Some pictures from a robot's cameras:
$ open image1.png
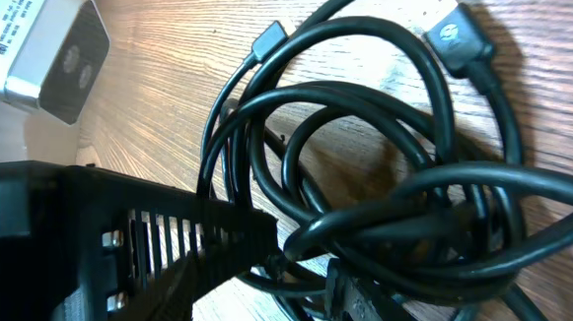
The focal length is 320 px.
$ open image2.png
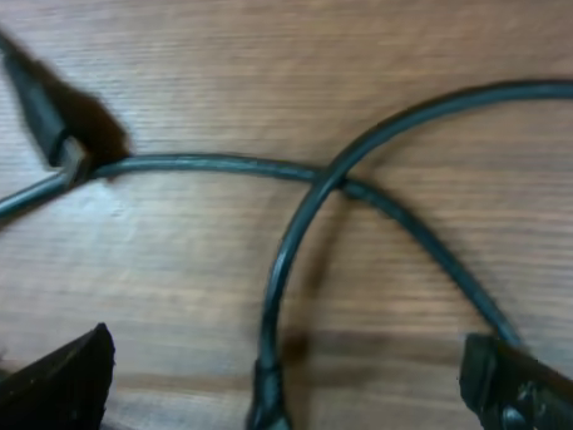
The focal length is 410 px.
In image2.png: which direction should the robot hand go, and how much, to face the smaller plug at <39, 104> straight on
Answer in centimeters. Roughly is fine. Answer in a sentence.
Correction is 8 cm left and 5 cm up.

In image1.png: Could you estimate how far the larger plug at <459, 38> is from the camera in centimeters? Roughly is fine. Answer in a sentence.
That's 10 cm.

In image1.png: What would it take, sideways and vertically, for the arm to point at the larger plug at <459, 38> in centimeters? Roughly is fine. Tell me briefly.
About 6 cm right and 6 cm up.

